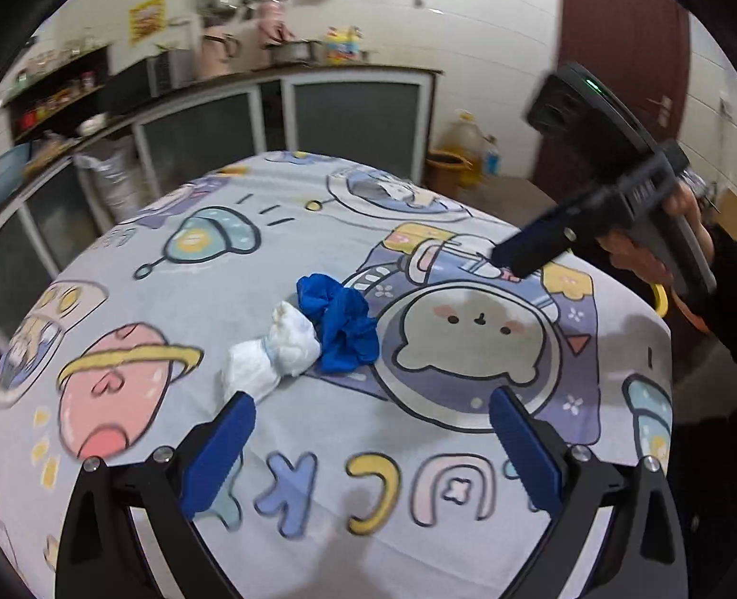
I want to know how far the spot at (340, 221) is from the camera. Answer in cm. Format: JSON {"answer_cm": 35.6}
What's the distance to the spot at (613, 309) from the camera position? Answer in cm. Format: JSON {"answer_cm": 25.8}
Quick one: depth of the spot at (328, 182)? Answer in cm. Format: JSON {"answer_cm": 43.9}
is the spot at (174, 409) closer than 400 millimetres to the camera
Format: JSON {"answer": true}
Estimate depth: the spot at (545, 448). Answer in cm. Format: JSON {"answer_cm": 6.6}
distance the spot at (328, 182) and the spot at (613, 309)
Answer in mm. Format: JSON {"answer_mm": 444}
